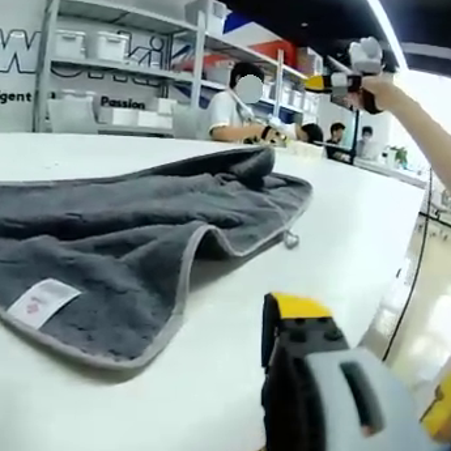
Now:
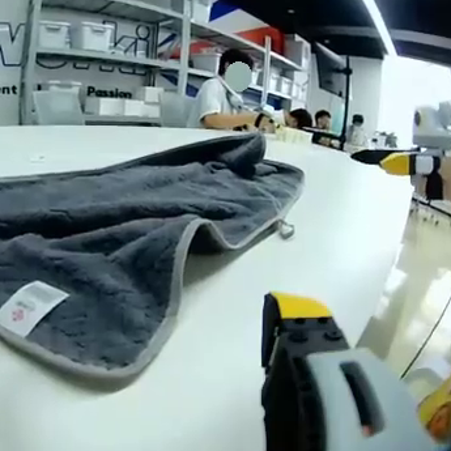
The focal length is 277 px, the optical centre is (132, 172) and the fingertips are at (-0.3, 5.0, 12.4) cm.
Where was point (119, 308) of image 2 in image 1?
[128, 306]
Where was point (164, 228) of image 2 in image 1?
[173, 233]
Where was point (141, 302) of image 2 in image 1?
[149, 302]
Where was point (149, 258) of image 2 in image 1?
[158, 261]
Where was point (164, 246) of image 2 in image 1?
[172, 250]
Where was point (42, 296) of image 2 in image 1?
[55, 292]
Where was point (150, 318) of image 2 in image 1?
[157, 316]
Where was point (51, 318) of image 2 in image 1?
[63, 313]
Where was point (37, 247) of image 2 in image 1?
[51, 247]
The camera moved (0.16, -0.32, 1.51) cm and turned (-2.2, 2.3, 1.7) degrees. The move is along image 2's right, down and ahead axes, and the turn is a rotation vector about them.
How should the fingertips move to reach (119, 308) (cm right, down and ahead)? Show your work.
Same point in image 1: (128, 306)
Lens distortion: large, but it has little effect on this depth
Corrected for the turn = (128, 306) rotated by (2.2, -2.3, -1.7) degrees = (121, 293)
Parallax in y = 293 - 308 = -15 px
Pixels from centre = 293 - 172 = 121 px
Depth = (focal length × move down - pixels from centre × move ahead) / parallax = (277 × (-0.32) - 121 × 1.51) / (-15) = (-88.64 - 182.71) / (-15) = -271.35 / (-15) = 18.1 cm
Right of the camera ≈ -0.9 cm
Down from the camera ≈ 9.8 cm
Offset = (right, down, depth) - fingertips = (-0.9, 9.8, 18.1) - (-0.3, 5.0, 12.4) = (-0.6, 4.8, 5.7) cm
Between the fingers? no
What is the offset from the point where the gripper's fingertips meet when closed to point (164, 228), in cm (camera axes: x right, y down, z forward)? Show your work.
Same point in image 1: (173, 233)
Lens distortion: small
Corrected for the turn = (173, 233) rotated by (2.2, -2.3, -1.7) degrees = (163, 221)
Parallax in y = 221 - 228 = -7 px, too small to triangulate
Depth by eye ≈ 22.5 cm
Right of the camera = (x - centre x) × depth / focal length = (164 - 132) × 22.5 / 277 = 2.6 cm
Down from the camera = (y - centre y) × depth / focal length = (228 - 172) × 22.5 / 277 = 4.5 cm
Offset = (right, down, depth) - fingertips = (2.6, 4.5, 22.5) - (-0.3, 5.0, 12.4) = (2.9, -0.5, 10.1) cm
Between the fingers? no
